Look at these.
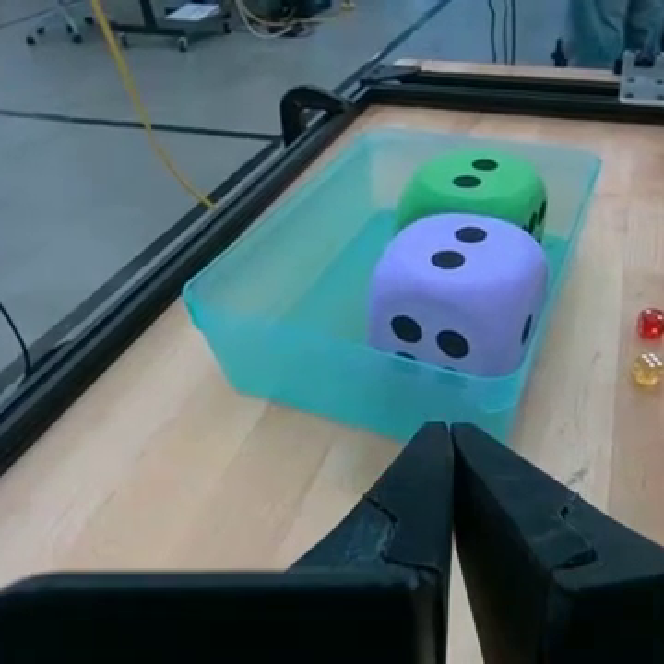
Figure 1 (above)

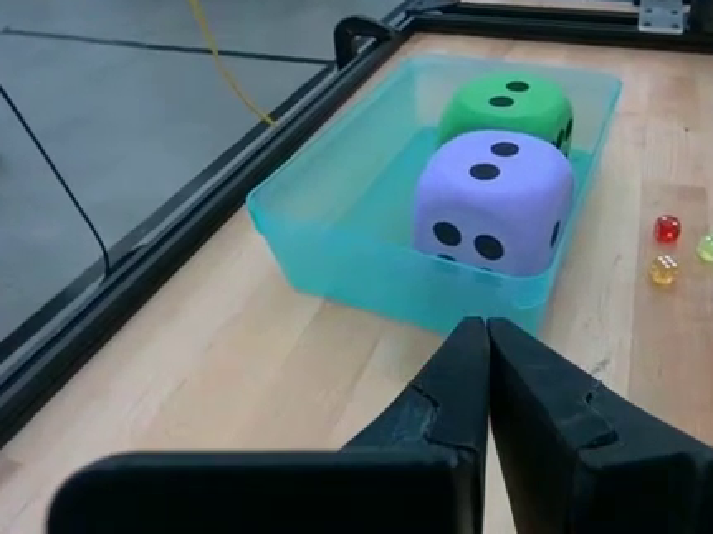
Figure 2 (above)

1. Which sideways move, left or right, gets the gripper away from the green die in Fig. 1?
Left
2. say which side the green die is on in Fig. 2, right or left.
Right
